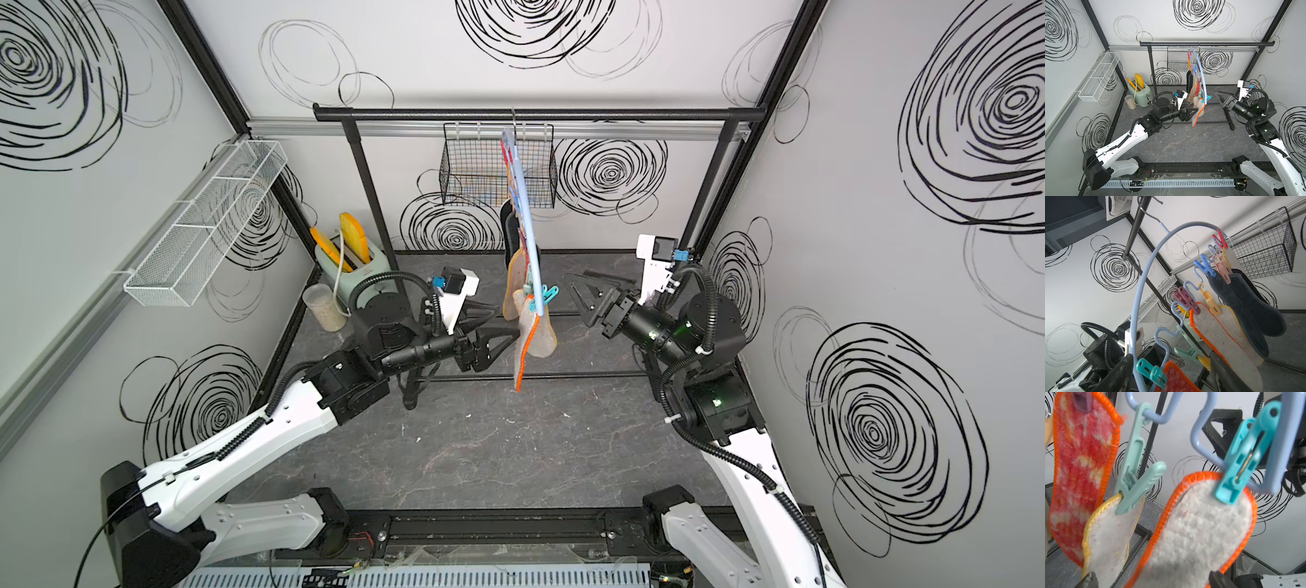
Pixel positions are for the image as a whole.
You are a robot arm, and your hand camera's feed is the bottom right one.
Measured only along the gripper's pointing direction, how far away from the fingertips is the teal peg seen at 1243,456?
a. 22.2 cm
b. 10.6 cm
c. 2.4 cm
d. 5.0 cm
c.
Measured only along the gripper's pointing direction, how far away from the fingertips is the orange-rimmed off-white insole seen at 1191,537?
1.6 cm
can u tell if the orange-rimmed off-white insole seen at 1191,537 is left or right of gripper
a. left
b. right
b.
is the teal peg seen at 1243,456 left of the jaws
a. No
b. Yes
a.
